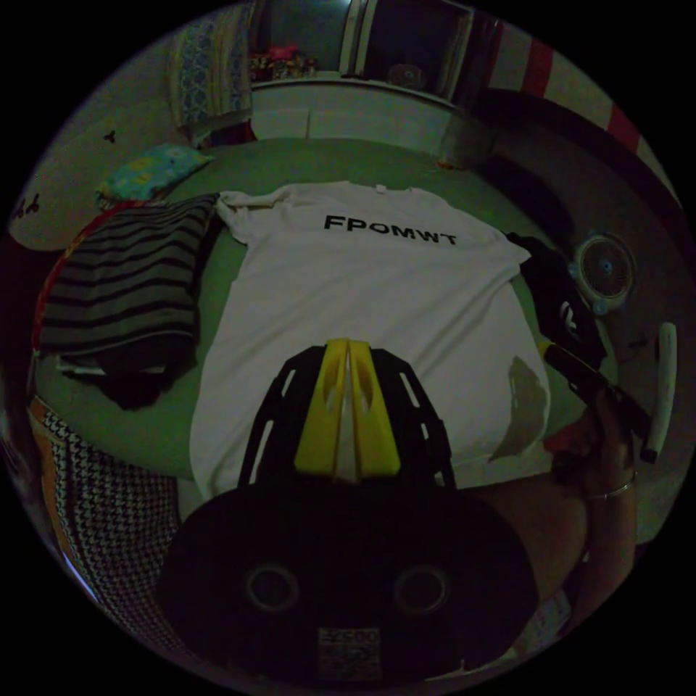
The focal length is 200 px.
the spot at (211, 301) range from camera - 0.440 m
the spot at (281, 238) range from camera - 0.529 m
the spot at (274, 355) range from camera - 0.411 m
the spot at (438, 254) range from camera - 0.574 m
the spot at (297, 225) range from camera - 0.559 m
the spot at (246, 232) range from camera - 0.513 m
